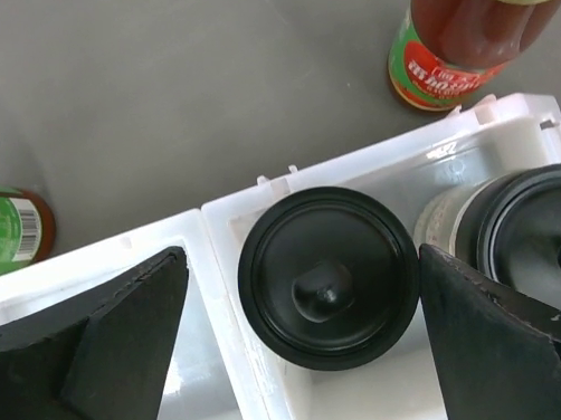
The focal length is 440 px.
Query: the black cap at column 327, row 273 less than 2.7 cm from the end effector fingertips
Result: yes
